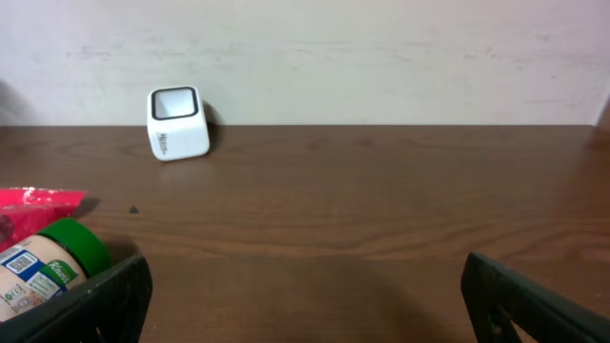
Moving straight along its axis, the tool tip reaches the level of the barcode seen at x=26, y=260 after 4.1 inches.
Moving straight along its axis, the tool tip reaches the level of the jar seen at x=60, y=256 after 4.7 inches.
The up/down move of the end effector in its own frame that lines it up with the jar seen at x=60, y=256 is 3.6 inches down.
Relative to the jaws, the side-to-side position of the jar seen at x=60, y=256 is 7.6 inches left.
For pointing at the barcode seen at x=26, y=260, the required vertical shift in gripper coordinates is down.
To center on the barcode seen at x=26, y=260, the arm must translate left.
